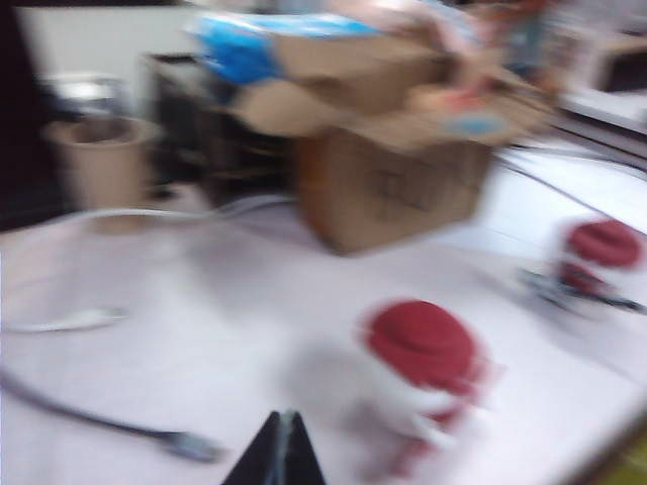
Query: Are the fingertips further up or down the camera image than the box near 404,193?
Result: Down
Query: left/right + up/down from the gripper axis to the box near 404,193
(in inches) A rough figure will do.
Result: Right 3in / down 3in
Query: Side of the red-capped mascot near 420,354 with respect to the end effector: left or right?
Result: Right
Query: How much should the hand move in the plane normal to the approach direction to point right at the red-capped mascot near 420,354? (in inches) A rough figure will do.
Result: Right 2in / down 3in
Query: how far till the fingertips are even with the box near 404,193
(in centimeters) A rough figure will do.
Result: 32cm
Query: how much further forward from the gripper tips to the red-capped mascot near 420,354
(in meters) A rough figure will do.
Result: 0.11m
